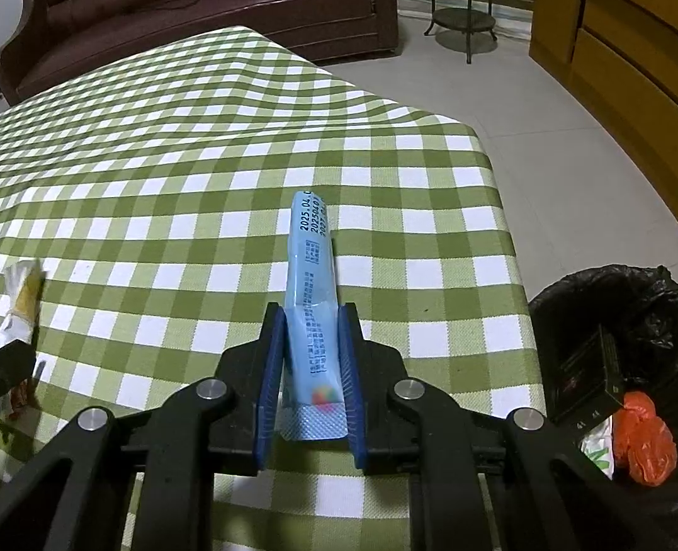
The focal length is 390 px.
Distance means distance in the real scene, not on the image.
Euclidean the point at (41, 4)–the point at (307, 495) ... 239.2cm
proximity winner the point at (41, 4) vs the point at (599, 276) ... The point at (599, 276)
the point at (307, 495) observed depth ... 11.0cm
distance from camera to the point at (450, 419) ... 7.4cm
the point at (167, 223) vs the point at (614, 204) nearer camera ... The point at (167, 223)
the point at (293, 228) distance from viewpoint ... 14.4cm
